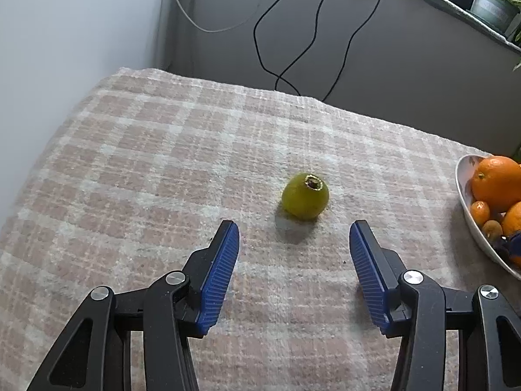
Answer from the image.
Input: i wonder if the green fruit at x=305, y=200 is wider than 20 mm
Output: Yes.
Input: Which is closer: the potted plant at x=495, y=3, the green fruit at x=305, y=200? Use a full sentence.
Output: Weighing the potted plant at x=495, y=3 against the green fruit at x=305, y=200 for camera distance, the nearer is the green fruit.
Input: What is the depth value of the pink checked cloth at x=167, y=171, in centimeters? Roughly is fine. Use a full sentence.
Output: The pink checked cloth at x=167, y=171 is at a depth of 19 cm.
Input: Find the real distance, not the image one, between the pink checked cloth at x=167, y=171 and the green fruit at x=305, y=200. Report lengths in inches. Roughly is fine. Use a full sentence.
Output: Going straight from the pink checked cloth at x=167, y=171 to the green fruit at x=305, y=200 covers 4 in.
